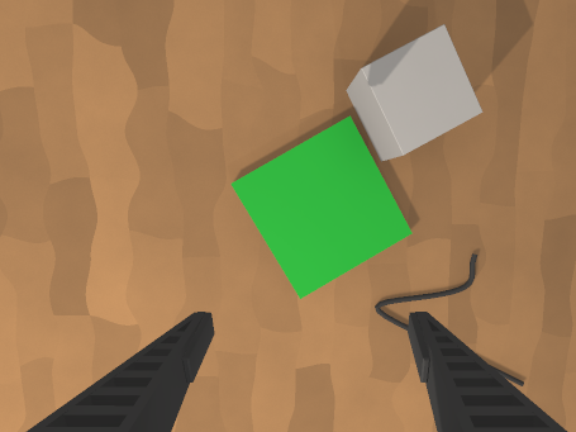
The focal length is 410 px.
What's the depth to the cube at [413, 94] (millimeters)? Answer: About 218mm.
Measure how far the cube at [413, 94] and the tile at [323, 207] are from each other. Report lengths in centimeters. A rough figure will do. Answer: It's about 9cm.
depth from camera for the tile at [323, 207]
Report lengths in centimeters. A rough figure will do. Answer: The tile at [323, 207] sits about 26cm away.
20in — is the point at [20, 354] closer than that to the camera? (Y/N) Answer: Y
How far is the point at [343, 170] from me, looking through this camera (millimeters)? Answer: It's 261mm away.
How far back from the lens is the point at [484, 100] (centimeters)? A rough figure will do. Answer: That's 27cm.
